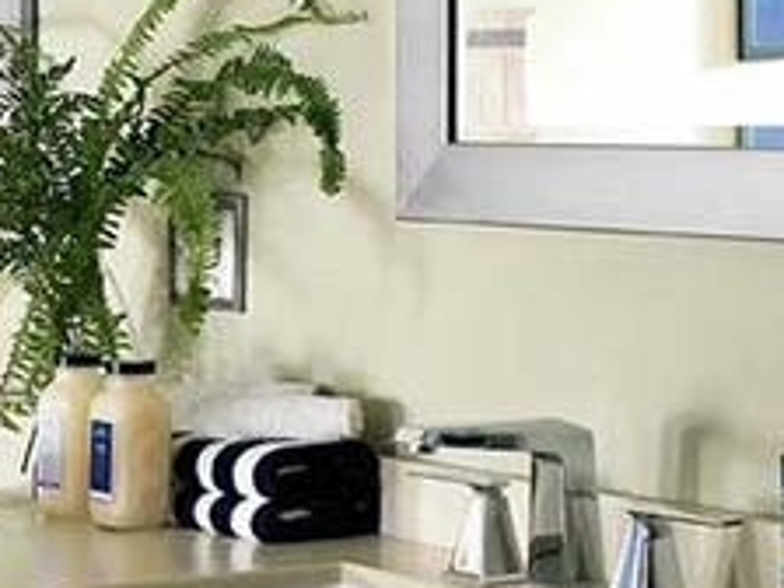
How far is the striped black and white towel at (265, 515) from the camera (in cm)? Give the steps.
Opposite edges: (176, 518), (378, 521)
True size ≈ 20.0 cm
Apparent size = √((378 - 176)² + (521 - 518)²) = 202 px
Focal length ≈ 3110 px
Depth = focal length · true size / apparent size = 3110 · 20.0 / 202 = 307.9 cm
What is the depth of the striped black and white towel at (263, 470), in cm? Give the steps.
Opposite edges: (173, 470), (378, 471)
True size ≈ 20.2 cm
Apparent size = √((378 - 173)² + (471 - 470)²) = 205 px
Depth = focal length · true size / apparent size = 3110 · 20.2 / 205 = 306.4 cm
